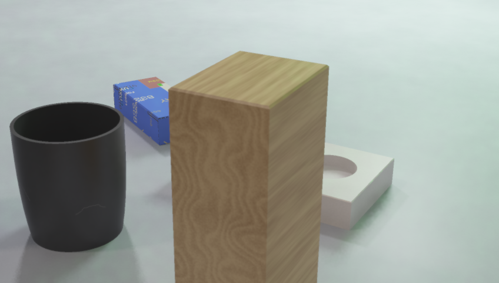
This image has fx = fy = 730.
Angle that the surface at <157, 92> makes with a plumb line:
90°
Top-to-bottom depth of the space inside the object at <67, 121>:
0.06 metres
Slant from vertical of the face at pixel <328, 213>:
0°
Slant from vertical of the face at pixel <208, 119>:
0°
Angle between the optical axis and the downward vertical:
66°
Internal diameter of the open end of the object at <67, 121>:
0.05 metres
